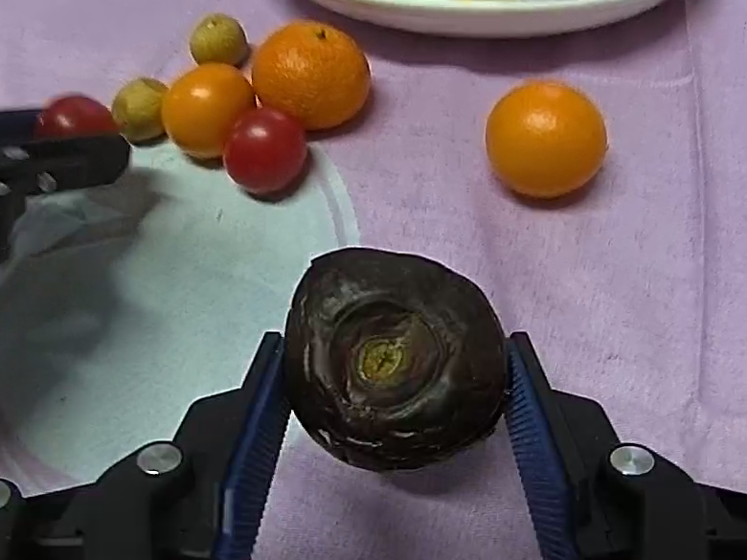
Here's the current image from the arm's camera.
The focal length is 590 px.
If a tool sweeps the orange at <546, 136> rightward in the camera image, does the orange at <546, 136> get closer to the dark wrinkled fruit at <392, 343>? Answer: No
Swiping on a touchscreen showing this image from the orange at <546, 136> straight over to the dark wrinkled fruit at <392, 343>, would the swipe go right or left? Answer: Left
